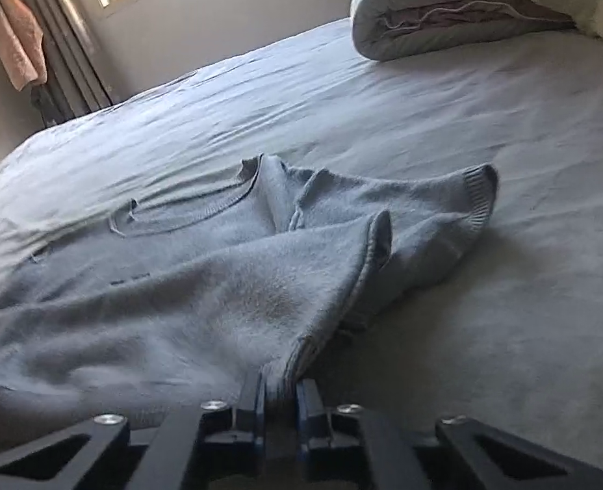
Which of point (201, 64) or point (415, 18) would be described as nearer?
point (415, 18)

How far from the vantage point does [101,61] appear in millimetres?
2370

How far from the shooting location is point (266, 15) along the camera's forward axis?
2.291 meters

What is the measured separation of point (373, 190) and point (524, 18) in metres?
0.481

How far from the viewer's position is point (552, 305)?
0.670 ft

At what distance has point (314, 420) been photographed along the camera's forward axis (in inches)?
3.72

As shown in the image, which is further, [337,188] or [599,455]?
[337,188]

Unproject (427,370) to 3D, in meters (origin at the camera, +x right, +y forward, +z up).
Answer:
(0.056, 0.202, -0.054)

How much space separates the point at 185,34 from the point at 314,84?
194.6 centimetres

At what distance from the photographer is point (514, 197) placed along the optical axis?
0.294 meters

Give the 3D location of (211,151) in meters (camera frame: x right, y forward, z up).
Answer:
(-0.114, 0.604, 0.120)

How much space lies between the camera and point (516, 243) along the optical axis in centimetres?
25.3

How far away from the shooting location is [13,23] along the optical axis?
2024 millimetres

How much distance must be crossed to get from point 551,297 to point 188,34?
2532 mm

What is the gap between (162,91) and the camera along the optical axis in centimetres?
138.6

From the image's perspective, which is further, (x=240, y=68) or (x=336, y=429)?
(x=240, y=68)

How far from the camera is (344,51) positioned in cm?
89.5

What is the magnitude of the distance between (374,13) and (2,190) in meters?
0.993

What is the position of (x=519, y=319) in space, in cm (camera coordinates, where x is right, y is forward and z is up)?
(10.1, 20.6, -3.3)

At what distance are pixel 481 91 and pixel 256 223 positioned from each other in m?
0.270

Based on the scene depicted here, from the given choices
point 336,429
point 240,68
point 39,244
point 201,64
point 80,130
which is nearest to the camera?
point 336,429

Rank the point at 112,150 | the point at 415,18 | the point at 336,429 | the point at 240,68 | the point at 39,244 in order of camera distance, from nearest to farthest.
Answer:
1. the point at 336,429
2. the point at 39,244
3. the point at 415,18
4. the point at 112,150
5. the point at 240,68

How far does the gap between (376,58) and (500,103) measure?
0.334 metres
